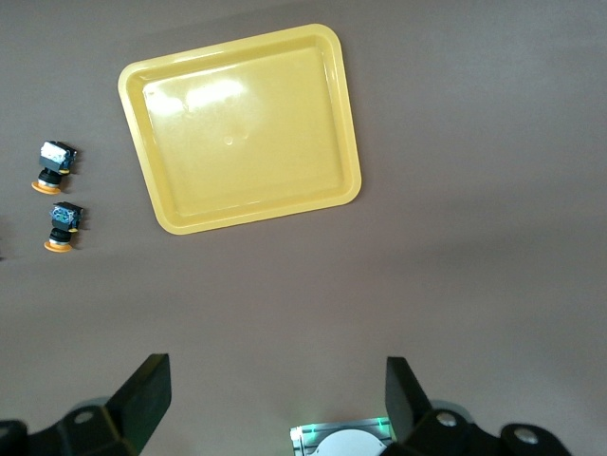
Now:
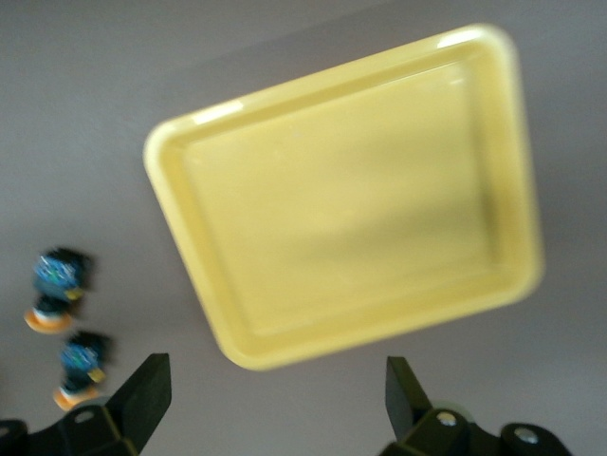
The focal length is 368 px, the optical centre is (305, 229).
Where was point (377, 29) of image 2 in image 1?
[266, 21]
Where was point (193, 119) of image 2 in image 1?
[150, 63]
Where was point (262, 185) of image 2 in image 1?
[191, 113]
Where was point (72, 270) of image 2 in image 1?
[64, 153]
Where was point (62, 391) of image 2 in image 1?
[50, 240]
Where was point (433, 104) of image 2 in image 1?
[300, 71]
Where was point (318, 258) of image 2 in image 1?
[224, 165]
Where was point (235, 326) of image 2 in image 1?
[167, 206]
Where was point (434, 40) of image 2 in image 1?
[294, 30]
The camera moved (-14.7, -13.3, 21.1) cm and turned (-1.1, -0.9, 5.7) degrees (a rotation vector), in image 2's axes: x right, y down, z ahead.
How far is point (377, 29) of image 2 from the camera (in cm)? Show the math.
Same point in image 1: (266, 21)
Lens distortion: small
Without the rotation = (266, 21) rotated by (1.1, 0.9, -5.7) degrees = (250, 17)
Disparity in x = 250 - 377 = -127 px
Pixels from centre = 250 - 305 = -55 px
Depth = (focal length * move right - pixels from centre * move ahead) / disparity = (368 * (-14.7) - (-55) * 21.1) / (-127) = (-5409.6 - (-1160.5)) / (-127) = -4249.1 / (-127) = 33.5 cm
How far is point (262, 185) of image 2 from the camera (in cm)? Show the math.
Same point in image 1: (191, 113)
Lens distortion: small
Without the rotation = (191, 113) rotated by (1.1, 0.9, -5.7) degrees = (185, 117)
Disparity in x = 185 - 262 = -77 px
Pixels from centre = 185 - 305 = -120 px
Depth = (focal length * move right - pixels from centre * move ahead) / disparity = (368 * (-14.7) - (-120) * 21.1) / (-77) = (-5409.6 - (-2532)) / (-77) = -2877.6 / (-77) = 37.4 cm
